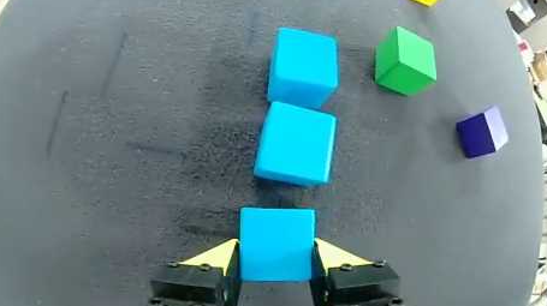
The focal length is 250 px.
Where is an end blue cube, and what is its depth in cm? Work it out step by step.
Location: (277, 240)
Edges: (239, 244), (314, 244)
Size in the image = 314 - 239 = 75 px
Actual size ≈ 3.0 cm
Distance = focal length × actual size / size in the image = 250 × 3.0 / 75 = 10.0 cm
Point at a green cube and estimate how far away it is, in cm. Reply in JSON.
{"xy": [405, 60], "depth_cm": 12.8}
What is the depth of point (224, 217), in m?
0.123
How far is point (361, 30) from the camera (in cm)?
16.4
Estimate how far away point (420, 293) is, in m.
0.129
